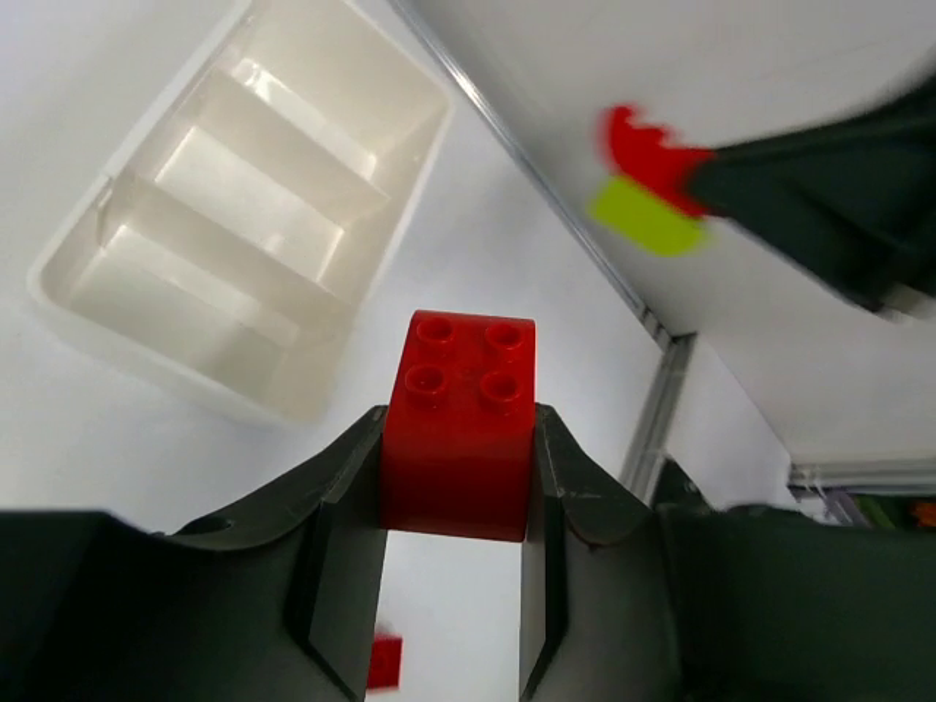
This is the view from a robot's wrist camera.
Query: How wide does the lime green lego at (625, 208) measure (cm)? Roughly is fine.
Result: I'd put it at 2 cm.
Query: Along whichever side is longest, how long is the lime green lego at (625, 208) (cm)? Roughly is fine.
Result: Roughly 4 cm at its longest.
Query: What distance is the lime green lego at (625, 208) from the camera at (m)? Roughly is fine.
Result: That's 0.23 m.
